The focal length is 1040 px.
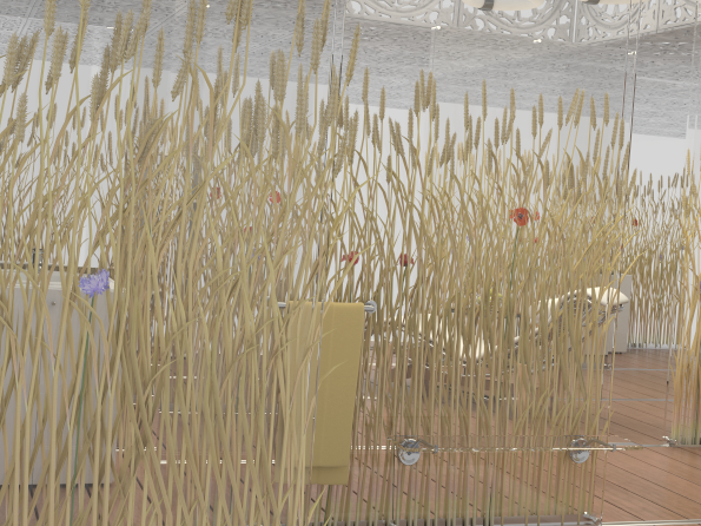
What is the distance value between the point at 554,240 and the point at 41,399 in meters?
2.39

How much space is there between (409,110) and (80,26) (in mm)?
1825

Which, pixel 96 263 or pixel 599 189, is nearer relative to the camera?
pixel 96 263

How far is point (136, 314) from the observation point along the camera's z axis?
2271mm

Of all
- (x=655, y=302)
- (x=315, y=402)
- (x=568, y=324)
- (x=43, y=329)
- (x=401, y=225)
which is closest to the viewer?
(x=43, y=329)

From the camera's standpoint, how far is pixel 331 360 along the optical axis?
370cm

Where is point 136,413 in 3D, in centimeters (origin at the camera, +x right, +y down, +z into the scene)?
(-47, 33, 229)

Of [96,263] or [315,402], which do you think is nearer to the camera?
[96,263]

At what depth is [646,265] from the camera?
1028 centimetres

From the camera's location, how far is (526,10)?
13.0 feet

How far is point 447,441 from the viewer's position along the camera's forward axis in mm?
3805

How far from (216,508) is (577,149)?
2310 mm

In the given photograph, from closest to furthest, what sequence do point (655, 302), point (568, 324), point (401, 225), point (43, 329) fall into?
point (43, 329) < point (401, 225) < point (568, 324) < point (655, 302)

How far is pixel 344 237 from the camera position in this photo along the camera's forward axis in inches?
148

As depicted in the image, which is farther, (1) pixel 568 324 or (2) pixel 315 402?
(1) pixel 568 324

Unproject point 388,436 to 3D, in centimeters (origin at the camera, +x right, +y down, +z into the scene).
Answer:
(13, 62, 380)

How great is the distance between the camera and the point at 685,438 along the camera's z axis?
5931 millimetres

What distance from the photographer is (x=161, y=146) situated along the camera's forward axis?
226 cm

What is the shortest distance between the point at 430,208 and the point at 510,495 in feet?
3.81

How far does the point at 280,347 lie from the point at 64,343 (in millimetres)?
487

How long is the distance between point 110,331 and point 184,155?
1.37 feet

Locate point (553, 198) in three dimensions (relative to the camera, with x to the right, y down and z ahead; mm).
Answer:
(780, -249, 4066)

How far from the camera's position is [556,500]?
13.7 ft
